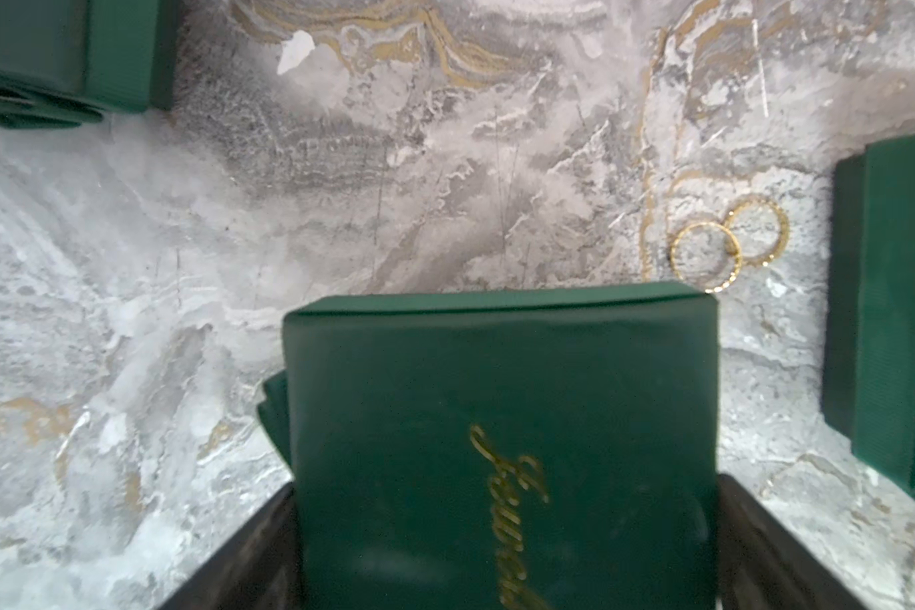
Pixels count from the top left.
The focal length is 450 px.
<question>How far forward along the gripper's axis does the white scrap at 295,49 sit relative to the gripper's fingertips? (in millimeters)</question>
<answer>69 mm</answer>
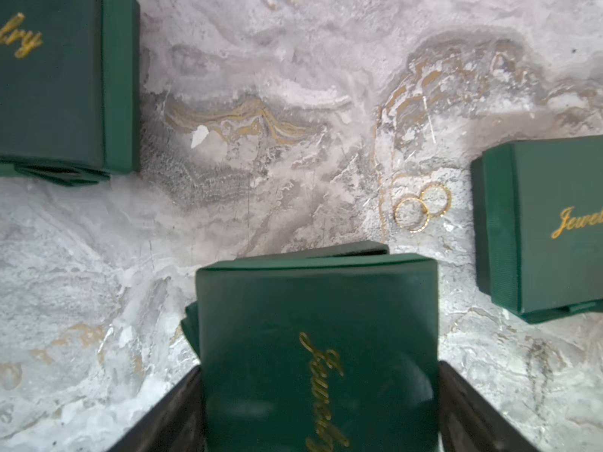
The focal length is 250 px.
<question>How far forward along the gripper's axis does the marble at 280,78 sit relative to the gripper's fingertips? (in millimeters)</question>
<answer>100 mm</answer>
